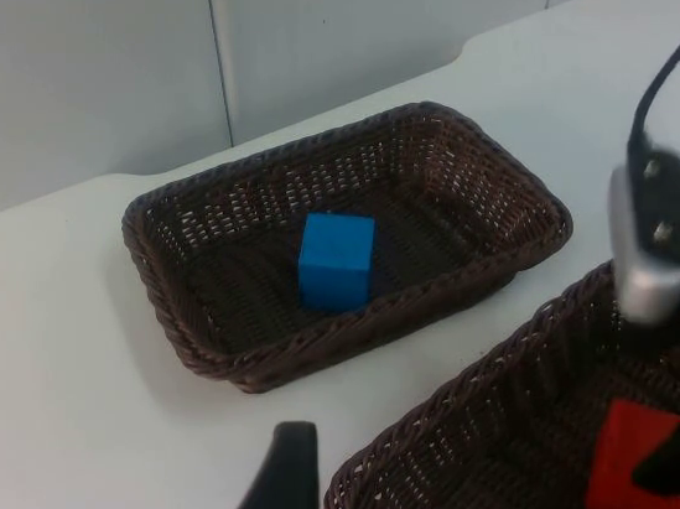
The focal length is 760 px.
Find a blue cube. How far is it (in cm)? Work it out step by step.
Position in the image: (336, 260)
Edges: (298, 260), (371, 265)
Apparent size = sqrt((371 - 298)^2 + (265 - 260)^2) = 73 px
True size: about 5.0 cm
Depth = focal length * true size / apparent size = 760 * 5.0 / 73 = 52.1 cm
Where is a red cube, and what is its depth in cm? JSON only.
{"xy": [631, 467], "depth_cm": 41.1}
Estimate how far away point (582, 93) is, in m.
0.751
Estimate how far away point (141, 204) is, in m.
0.569
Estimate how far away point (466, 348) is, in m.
0.545
